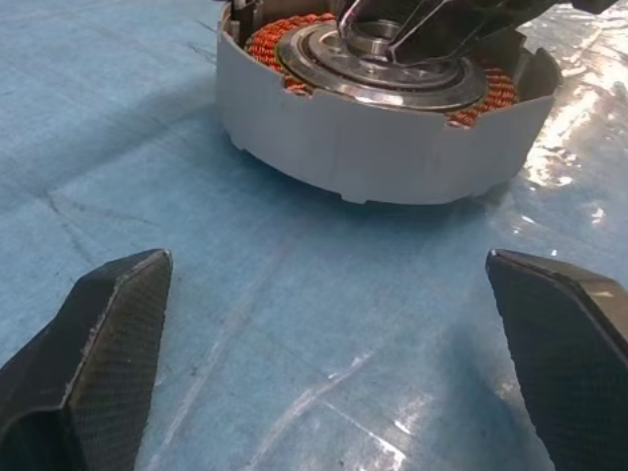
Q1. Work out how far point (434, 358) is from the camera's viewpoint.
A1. Approximately 10.8 centimeters.

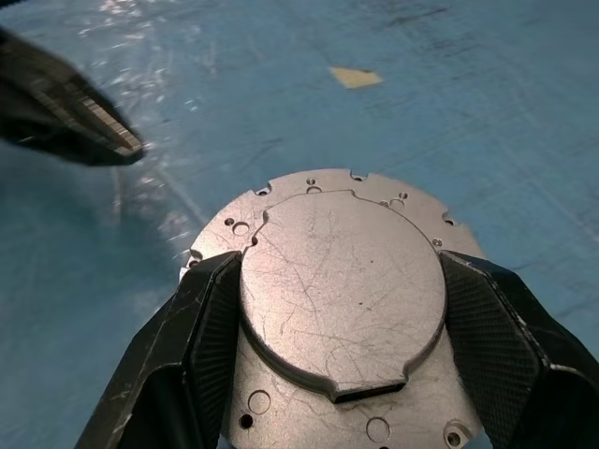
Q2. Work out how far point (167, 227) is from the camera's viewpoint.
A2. Approximately 15.9 centimeters.

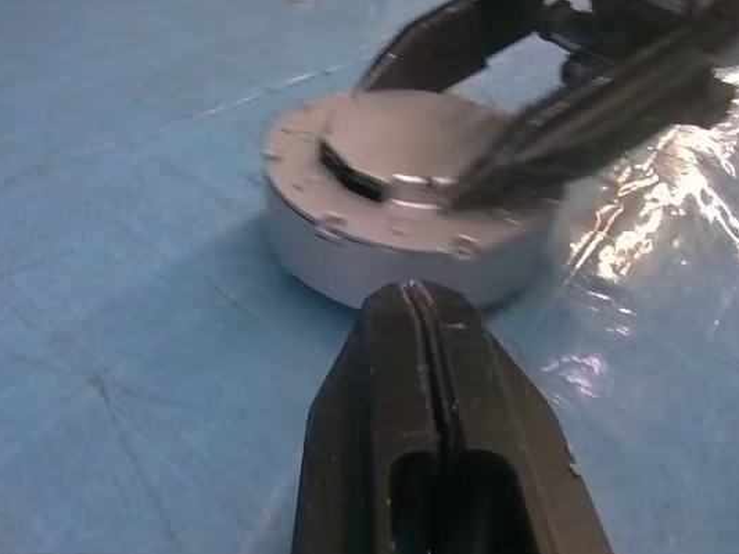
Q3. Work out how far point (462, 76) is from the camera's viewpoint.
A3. Approximately 18.8 centimeters.

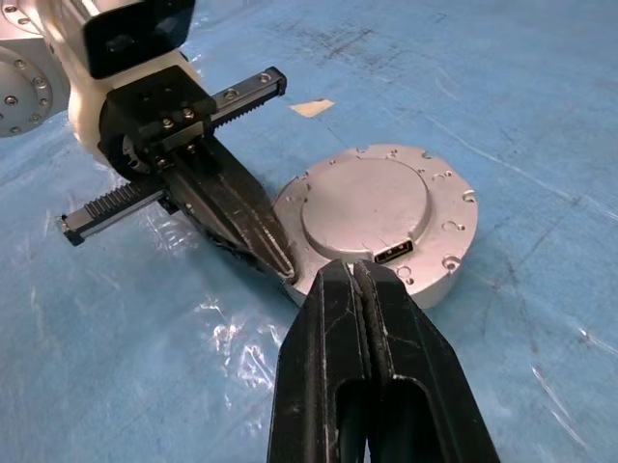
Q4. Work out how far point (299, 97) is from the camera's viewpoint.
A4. Approximately 30.7 centimeters.

